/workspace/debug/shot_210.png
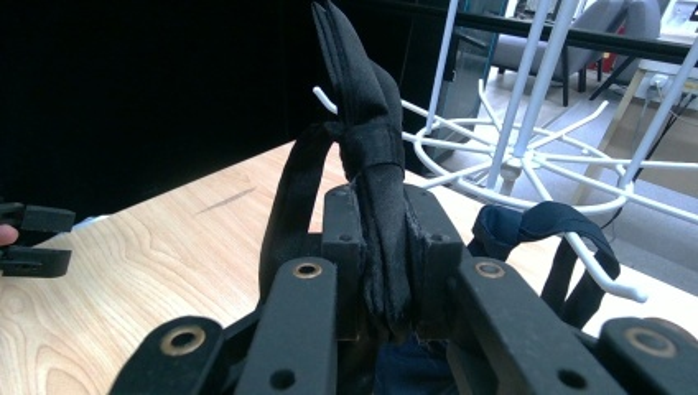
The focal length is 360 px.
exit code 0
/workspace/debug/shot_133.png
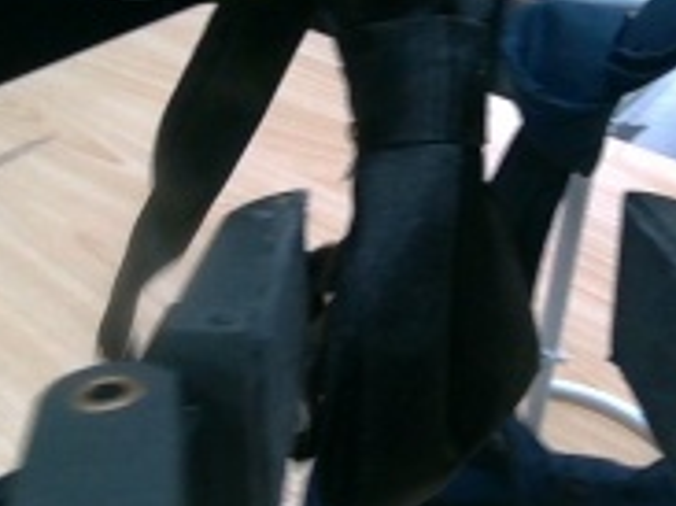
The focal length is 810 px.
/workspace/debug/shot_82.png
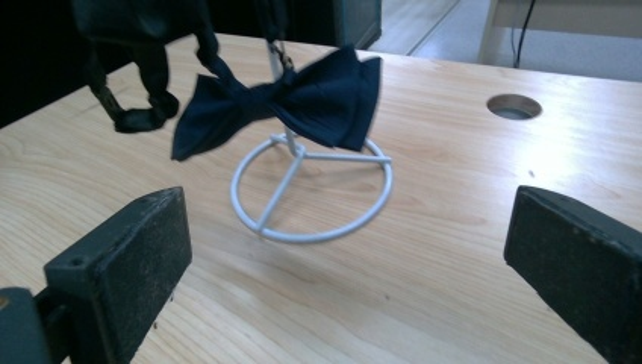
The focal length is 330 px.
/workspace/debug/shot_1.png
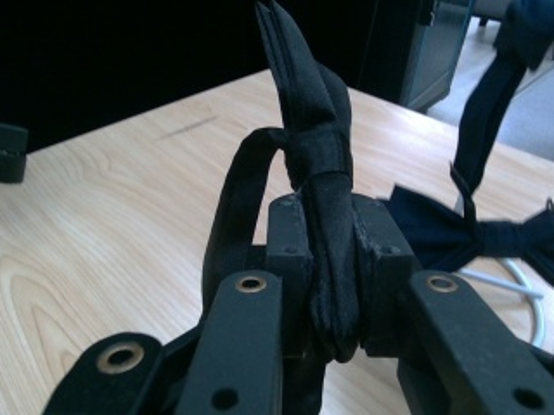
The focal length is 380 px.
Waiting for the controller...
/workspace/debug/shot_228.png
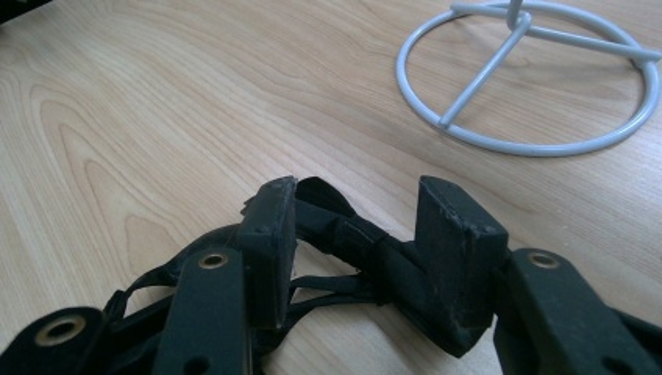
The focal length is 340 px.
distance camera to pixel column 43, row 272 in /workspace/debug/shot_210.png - 0.286 m
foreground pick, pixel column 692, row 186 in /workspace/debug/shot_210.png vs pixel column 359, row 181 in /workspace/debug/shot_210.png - pixel column 359, row 181 in /workspace/debug/shot_210.png
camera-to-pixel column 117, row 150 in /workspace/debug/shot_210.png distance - 0.933 m
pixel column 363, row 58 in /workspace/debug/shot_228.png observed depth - 0.222 m
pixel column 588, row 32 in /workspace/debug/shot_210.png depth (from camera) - 0.835 m
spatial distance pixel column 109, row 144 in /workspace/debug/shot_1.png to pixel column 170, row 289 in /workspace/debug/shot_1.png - 0.233 m
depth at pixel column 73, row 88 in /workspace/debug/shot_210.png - 0.806 m
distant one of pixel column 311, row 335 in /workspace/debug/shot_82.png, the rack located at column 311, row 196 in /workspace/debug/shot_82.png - the rack located at column 311, row 196 in /workspace/debug/shot_82.png
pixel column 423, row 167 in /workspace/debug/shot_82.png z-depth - 0.277 m
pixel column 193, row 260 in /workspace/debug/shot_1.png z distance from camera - 0.298 m
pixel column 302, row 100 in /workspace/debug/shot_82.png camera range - 0.153 m
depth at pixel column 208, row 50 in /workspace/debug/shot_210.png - 1.028 m
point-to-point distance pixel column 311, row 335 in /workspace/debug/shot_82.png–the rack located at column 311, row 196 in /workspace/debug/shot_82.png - 0.110 m
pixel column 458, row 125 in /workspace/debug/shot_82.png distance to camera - 0.314 m
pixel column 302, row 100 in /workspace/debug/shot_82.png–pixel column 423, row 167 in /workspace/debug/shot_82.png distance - 0.159 m
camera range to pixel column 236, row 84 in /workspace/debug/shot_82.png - 0.165 m
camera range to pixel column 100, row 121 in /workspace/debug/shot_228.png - 0.221 m
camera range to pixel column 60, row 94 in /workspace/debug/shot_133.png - 0.495 m
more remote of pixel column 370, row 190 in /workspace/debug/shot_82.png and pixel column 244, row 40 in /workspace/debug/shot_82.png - pixel column 244, row 40 in /workspace/debug/shot_82.png
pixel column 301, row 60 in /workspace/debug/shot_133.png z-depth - 0.529 m
